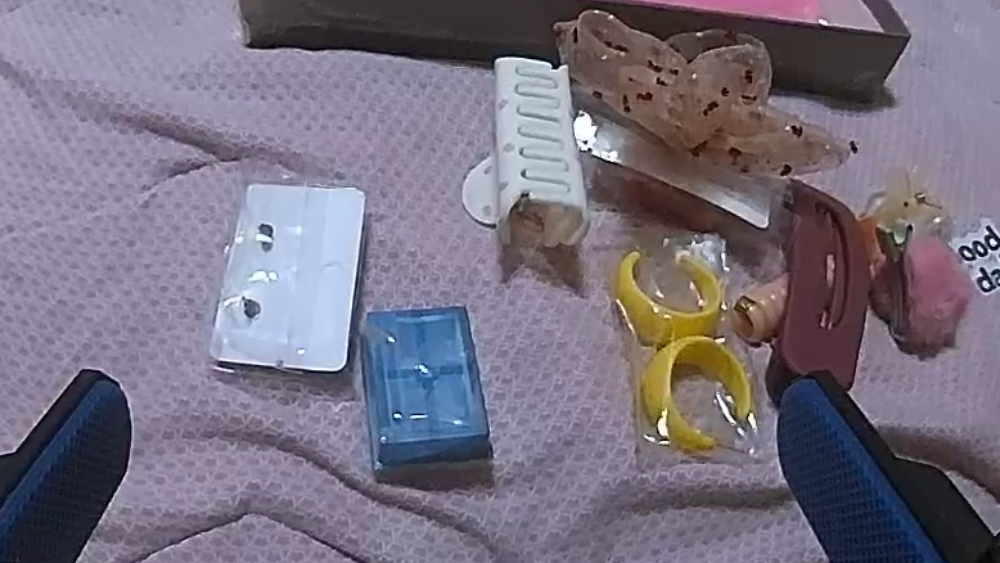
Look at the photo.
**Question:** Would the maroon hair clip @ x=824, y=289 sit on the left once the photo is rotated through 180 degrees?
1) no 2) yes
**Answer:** 2) yes

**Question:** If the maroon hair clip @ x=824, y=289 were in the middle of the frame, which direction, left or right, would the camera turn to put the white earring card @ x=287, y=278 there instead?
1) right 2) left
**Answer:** 2) left

